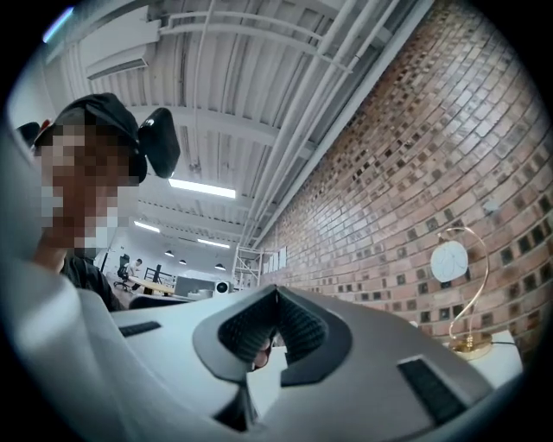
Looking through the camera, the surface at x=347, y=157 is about 0.97 metres away.
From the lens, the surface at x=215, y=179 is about 2.58 metres away.
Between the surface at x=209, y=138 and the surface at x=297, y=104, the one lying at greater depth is the surface at x=209, y=138.
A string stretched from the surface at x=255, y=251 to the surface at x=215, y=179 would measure 1.89 metres.
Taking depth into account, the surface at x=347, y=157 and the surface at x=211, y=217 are 4.14 metres apart.
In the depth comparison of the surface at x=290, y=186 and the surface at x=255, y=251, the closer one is the surface at x=290, y=186.
